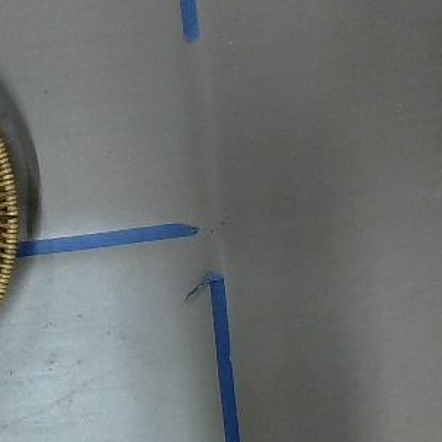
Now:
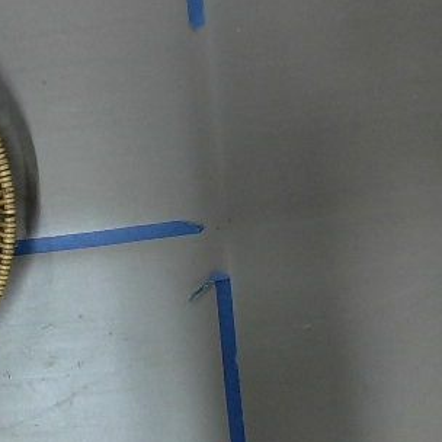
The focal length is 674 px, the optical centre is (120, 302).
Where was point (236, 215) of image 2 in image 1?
[229, 218]
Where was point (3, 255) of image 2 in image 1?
[6, 255]
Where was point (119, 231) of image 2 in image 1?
[118, 234]
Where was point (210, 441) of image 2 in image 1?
[205, 437]
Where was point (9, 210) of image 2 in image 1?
[11, 211]
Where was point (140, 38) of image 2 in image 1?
[137, 49]
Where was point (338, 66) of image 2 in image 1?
[326, 76]
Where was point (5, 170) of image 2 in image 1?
[8, 174]
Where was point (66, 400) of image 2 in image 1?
[65, 397]
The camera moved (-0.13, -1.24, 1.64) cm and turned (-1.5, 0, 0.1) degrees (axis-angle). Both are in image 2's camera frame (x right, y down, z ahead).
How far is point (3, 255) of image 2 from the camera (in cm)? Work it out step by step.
Same point in image 1: (6, 255)
Lens distortion: small
Without the rotation = (6, 255) rotated by (1.5, 0, -0.1) degrees = (6, 237)
Disparity in y = 237 − 255 = -18 px
Pixels from centre = 237 − 302 = -65 px
Depth = (focal length × move down − pixels from centre × move ahead) / disparity = (674 × (-1.24) − (-65) × 1.64) / (-18) = (-835.76 − (-106.6)) / (-18) = -729.16 / (-18) = 40.5 cm
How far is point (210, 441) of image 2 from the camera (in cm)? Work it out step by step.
Same point in image 1: (205, 437)
Lens distortion: small
Without the rotation = (205, 437) rotated by (1.5, 0, -0.1) degrees = (205, 419)
Disparity in y = 419 − 441 = -22 px
Pixels from centre = 419 − 302 = 117 px
Depth = (focal length × move down − pixels from centre × move ahead) / disparity = (674 × (-1.24) − 117 × 1.64) / (-22) = (-835.76 − 191.88) / (-22) = -1027.64 / (-22) = 46.7 cm
